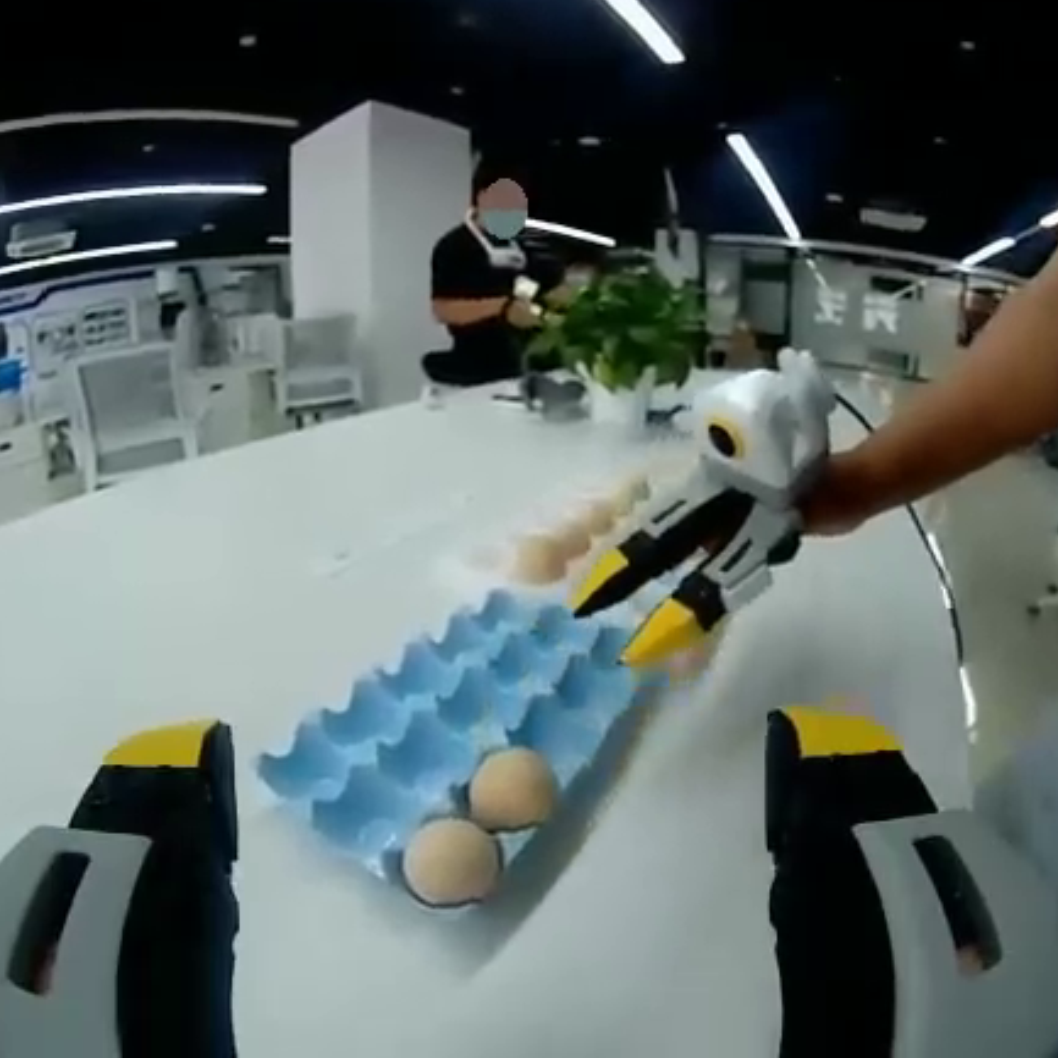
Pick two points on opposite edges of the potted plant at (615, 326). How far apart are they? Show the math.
True span ≈ 26.3 cm
Edges: (580, 291), (674, 384)
Span in the image = √((674 − 580)² + (384 − 291)²) = 132 px
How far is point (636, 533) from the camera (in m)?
0.320
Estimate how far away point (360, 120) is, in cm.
294.7
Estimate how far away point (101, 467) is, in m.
1.533
